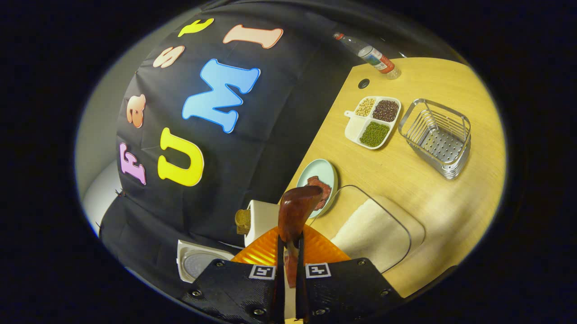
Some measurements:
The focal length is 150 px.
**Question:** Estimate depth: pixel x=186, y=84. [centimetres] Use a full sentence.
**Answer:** The distance between the lens and pixel x=186, y=84 is 45.2 centimeters.

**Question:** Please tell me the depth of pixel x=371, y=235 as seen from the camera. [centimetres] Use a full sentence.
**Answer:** Pixel x=371, y=235 appears at a camera distance of 20.0 centimeters.

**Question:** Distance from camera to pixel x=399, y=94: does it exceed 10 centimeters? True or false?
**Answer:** true

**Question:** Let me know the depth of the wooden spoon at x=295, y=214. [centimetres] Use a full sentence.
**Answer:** The distance from the camera to the wooden spoon at x=295, y=214 comes out to 9.3 centimeters.

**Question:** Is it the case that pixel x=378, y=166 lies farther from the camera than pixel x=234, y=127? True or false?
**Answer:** false

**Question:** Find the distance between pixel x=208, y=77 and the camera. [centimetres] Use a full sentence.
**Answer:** From the viewpoint of this photo, pixel x=208, y=77 is 45.7 centimeters away.

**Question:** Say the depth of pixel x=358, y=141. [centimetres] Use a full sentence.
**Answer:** The picture puts pixel x=358, y=141 at a depth of 34.0 centimeters.

